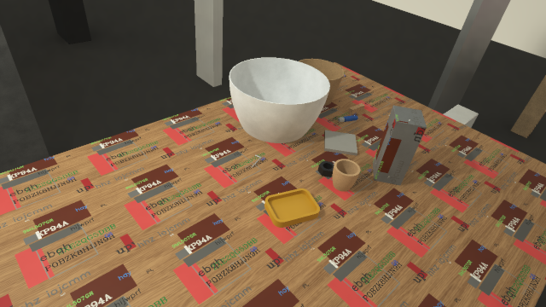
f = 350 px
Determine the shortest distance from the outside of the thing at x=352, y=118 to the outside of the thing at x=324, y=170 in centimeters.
19.6
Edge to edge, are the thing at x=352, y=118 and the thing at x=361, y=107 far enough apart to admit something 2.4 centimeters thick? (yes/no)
No.
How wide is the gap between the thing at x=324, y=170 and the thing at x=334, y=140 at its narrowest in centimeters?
6.0
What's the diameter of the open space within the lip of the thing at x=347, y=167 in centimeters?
4.4
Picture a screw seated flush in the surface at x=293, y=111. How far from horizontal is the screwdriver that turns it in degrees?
5
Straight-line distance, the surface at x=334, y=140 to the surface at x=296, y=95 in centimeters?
17.7
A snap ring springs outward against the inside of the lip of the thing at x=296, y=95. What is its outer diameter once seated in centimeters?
23.2
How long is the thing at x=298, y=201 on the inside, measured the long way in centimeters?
8.3
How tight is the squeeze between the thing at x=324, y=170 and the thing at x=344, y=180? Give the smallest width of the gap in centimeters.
0.8
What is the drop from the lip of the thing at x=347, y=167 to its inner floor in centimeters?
4.8
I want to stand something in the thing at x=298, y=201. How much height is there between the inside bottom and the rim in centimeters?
0.9
